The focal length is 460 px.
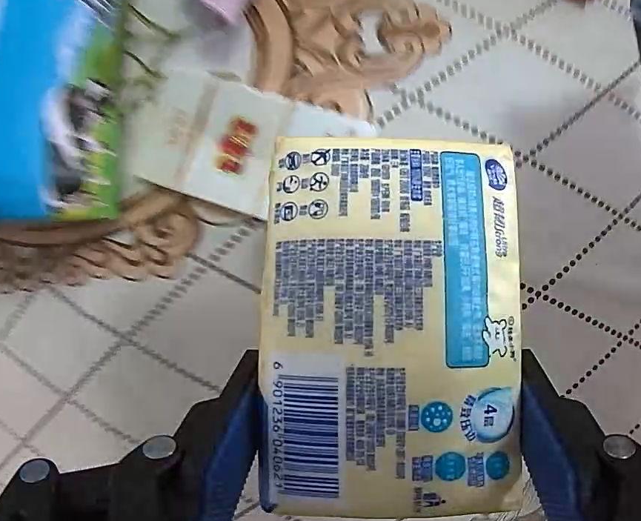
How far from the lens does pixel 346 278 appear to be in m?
0.101

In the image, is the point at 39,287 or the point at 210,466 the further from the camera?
the point at 39,287

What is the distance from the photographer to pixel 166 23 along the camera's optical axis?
211mm

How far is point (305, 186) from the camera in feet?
0.350

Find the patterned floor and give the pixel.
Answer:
(531,149)

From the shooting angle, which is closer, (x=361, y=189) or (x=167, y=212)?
(x=361, y=189)

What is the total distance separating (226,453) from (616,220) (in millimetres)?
221

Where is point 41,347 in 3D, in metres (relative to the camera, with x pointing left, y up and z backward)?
(0.171, -0.054, -0.235)

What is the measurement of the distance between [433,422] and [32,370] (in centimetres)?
25.4

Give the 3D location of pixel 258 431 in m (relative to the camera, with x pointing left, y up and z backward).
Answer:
(0.015, -0.040, -0.100)

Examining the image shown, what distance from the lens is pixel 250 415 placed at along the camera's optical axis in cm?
9.7

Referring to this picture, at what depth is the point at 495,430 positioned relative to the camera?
0.093 m

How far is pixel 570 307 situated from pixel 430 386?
0.512 ft

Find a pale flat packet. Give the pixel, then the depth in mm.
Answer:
[220,149], 214 mm

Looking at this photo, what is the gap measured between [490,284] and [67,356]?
239 millimetres

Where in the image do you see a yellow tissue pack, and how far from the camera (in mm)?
[392, 319], 98 mm

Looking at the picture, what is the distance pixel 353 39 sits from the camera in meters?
0.205

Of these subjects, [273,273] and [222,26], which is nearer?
[273,273]

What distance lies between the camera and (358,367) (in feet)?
0.319

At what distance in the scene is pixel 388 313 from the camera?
3.88 inches
